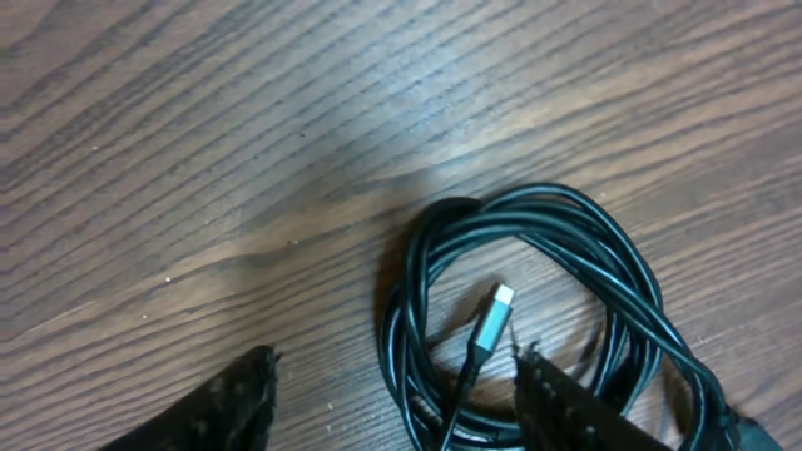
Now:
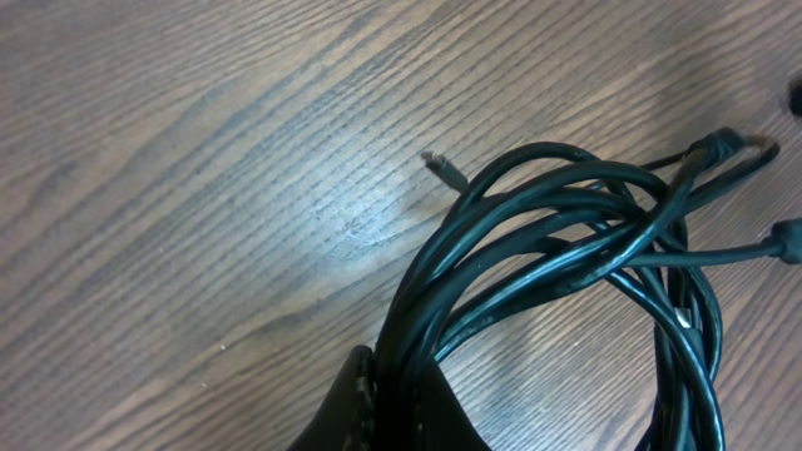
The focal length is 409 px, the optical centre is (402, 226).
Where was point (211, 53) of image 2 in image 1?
out of view
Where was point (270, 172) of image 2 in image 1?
[242, 58]
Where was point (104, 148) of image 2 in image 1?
out of view
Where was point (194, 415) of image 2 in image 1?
[133, 347]
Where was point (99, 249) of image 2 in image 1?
[16, 133]
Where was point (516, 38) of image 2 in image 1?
out of view
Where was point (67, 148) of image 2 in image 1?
out of view
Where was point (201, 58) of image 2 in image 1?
out of view
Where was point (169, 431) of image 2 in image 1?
[105, 358]
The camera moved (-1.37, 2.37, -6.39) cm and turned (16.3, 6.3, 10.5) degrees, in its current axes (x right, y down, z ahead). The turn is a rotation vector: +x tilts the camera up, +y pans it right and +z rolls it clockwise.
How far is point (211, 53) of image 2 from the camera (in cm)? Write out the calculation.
Same point in image 1: out of view, so can't triangulate
Depth by eye ≈ 22.8 cm
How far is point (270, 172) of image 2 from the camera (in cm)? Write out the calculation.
Same point in image 1: (242, 58)
Lens distortion: small
Without the rotation = (242, 58) rotated by (-16.3, -6.3, -10.5) degrees = (182, 212)
Disparity in x = 182 − 270 = -88 px
Pixels from centre = 182 − 402 = -220 px
Depth = (focal length × move right − pixels from centre × move ahead) / disparity = (409 × (-1.37) − (-220) × (-6.39)) / (-88) = (-560.33 − 1405.8) / (-88) = -1966.13 / (-88) = 22.3 cm
